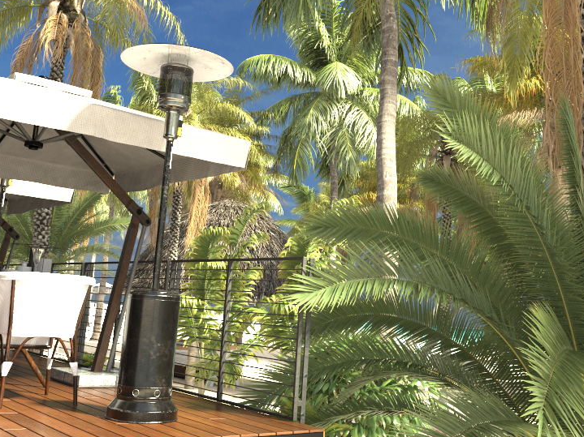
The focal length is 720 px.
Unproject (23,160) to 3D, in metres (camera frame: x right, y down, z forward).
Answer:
(-2.47, -0.54, 6.68)

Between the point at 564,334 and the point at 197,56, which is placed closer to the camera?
the point at 564,334

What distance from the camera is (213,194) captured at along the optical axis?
99.2 feet

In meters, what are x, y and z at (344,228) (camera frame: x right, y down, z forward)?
(0.44, 0.08, 6.01)

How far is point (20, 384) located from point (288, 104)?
25732 millimetres

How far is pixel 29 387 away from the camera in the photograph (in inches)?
208

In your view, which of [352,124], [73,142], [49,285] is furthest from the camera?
[352,124]

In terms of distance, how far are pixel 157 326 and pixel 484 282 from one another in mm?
2777

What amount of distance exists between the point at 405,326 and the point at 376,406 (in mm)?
777

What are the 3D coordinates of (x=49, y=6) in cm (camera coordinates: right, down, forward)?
(-638, -557, 1875)

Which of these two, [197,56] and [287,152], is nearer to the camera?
[197,56]

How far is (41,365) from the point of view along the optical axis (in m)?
6.92

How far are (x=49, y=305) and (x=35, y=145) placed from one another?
159 centimetres

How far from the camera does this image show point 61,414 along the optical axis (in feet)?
13.7

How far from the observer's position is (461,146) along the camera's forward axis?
4357 millimetres

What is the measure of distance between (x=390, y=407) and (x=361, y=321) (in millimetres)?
878

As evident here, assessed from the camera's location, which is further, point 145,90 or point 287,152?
point 145,90

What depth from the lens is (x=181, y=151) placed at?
4.99 meters

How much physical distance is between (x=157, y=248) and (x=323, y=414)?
87.8 inches

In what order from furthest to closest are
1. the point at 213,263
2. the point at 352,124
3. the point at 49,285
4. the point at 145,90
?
the point at 145,90
the point at 352,124
the point at 213,263
the point at 49,285

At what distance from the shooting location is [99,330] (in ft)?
147

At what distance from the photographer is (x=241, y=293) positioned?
604 inches

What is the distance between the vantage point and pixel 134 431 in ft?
12.4
